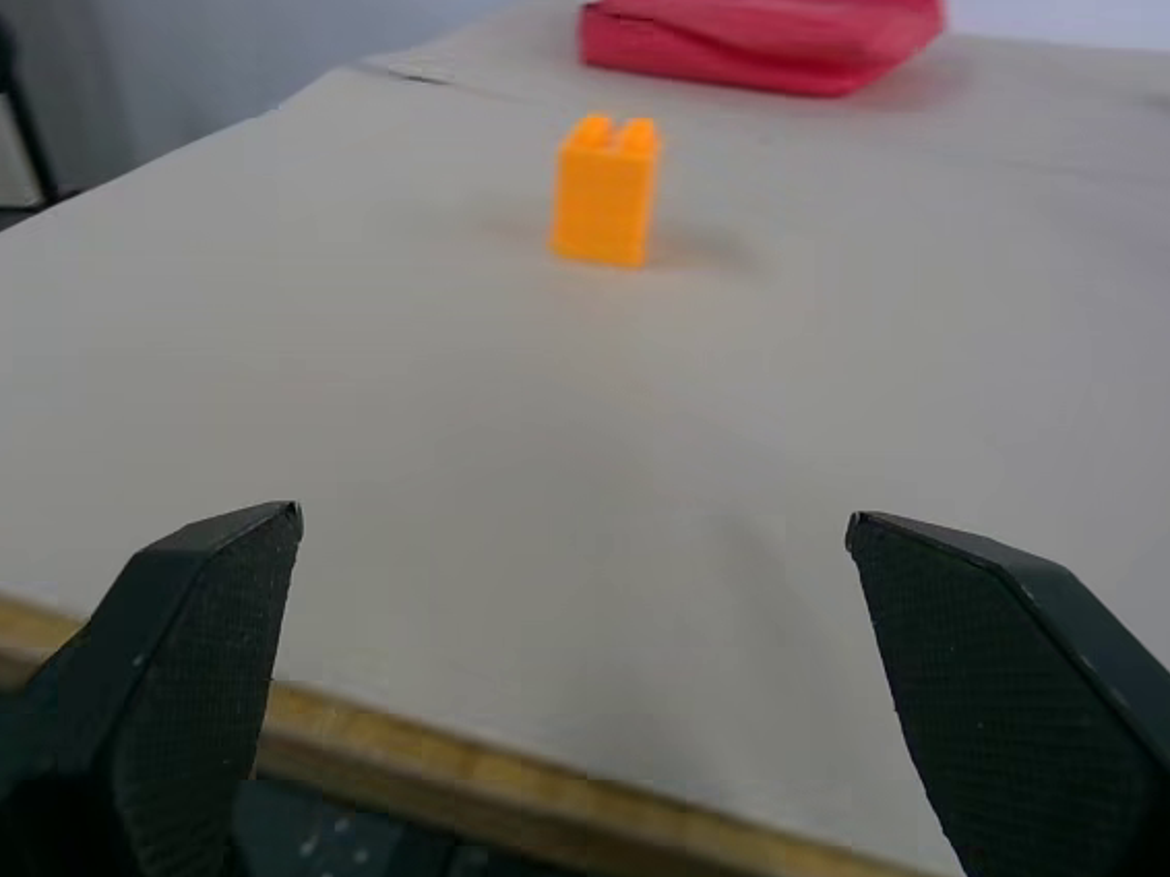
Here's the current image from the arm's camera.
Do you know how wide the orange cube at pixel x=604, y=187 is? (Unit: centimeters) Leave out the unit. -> 3.1
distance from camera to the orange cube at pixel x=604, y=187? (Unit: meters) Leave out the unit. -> 0.255
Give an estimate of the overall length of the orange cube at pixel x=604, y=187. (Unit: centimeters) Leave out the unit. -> 4.7
